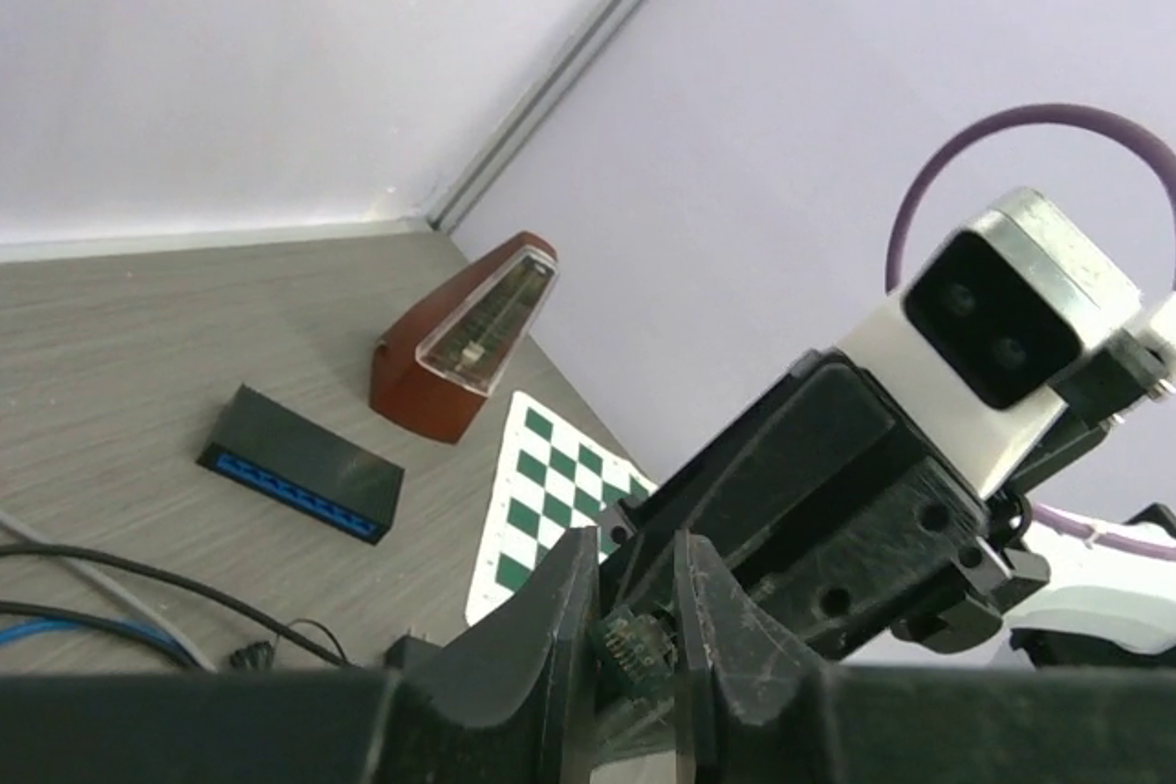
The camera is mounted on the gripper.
(1) Actual length of the black TP-LINK switch, please. Measure in centimeters.
Solution: 14.1cm end to end.
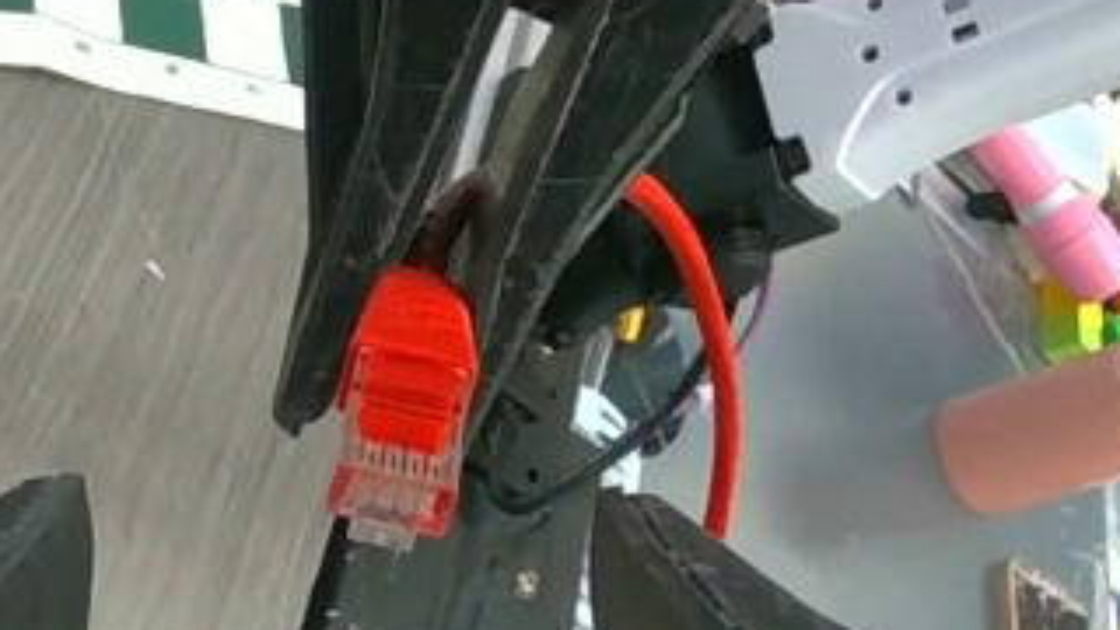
(2) Actual length of the red plug near (418, 365), please. Measure in centimeters.
Solution: 3.2cm end to end.
